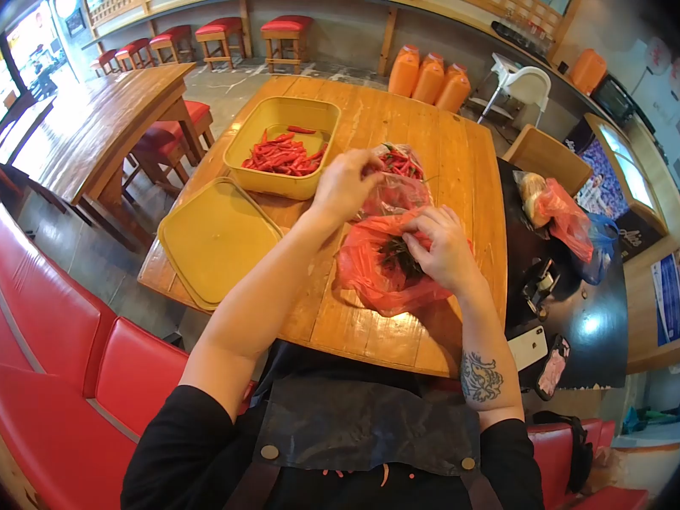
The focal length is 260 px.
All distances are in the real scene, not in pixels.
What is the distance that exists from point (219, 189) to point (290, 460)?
405mm

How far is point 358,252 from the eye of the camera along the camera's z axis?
14.31 inches

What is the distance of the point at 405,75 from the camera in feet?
5.008

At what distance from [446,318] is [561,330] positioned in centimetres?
36.5

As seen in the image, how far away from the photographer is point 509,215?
59.8 centimetres

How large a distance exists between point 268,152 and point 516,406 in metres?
0.559

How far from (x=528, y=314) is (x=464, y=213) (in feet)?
0.880

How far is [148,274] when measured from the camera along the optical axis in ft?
1.129

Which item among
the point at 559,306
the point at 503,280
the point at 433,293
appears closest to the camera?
the point at 433,293

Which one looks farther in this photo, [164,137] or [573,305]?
[164,137]

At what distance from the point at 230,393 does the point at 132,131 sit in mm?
735

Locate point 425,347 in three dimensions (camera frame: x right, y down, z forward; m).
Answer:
(0.120, 0.130, 0.340)

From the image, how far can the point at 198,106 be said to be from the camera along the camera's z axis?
2.930 feet

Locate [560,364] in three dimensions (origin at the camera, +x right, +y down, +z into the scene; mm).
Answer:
(500, 244, 393)

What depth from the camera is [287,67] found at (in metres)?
1.733

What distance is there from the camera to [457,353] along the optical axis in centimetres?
33.9

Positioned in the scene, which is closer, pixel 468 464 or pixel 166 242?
pixel 468 464

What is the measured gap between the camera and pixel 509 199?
0.622 meters

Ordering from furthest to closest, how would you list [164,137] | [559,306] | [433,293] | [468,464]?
[164,137], [559,306], [433,293], [468,464]

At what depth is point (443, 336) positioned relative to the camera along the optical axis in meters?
0.347

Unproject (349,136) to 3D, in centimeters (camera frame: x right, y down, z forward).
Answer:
(2.0, -23.4, 48.4)

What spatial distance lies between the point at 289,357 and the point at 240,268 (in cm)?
30.2

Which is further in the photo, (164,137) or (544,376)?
(164,137)
